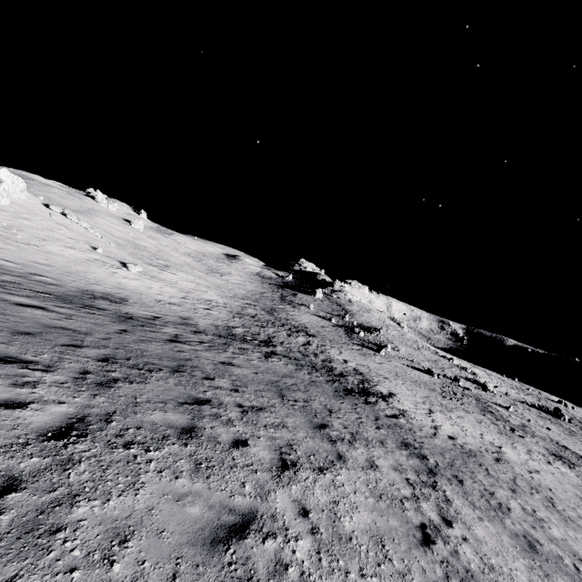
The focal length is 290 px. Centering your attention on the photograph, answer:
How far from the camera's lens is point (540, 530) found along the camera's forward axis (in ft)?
27.6

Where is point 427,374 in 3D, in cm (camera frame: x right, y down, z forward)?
(1869, 1137, 3975)

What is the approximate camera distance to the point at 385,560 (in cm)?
462

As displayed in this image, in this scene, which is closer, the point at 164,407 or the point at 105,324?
the point at 164,407

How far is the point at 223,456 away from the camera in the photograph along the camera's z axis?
5.68 metres

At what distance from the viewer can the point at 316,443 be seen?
802cm

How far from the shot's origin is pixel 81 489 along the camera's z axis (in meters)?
3.66

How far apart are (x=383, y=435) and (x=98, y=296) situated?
18616 millimetres

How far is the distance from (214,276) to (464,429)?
5782 centimetres

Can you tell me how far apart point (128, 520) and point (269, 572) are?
5.95 feet

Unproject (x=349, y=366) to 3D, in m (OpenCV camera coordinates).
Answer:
(5.59, 7.15, 27.72)

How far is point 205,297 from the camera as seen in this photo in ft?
123

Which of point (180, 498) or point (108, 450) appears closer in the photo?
point (180, 498)

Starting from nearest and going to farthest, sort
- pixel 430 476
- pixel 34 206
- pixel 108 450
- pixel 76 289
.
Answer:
pixel 108 450, pixel 430 476, pixel 76 289, pixel 34 206

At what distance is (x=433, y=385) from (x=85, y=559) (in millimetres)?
36266

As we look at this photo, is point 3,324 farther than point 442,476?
No

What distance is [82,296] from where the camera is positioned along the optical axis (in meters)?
16.9

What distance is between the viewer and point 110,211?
76.3 metres

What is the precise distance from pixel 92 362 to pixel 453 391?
36324 mm

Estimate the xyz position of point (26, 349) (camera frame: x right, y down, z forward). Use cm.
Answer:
(-630, 140, 694)

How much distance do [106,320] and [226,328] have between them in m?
12.1

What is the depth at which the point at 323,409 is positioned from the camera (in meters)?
11.6

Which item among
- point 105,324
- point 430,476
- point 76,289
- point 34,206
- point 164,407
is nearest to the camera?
point 164,407
